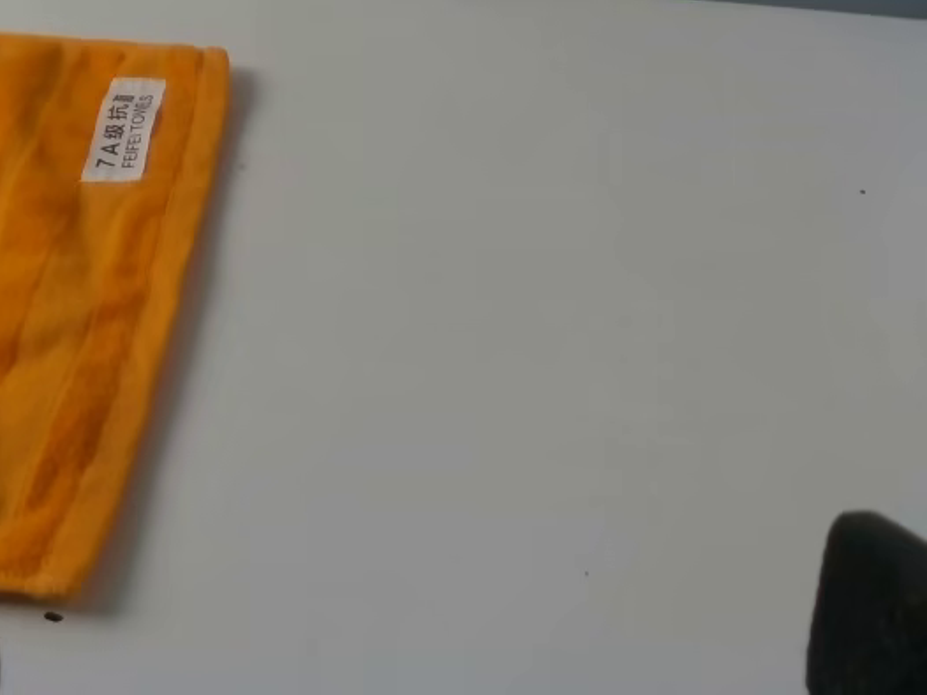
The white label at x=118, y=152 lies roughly 43 centimeters from the fingertips.
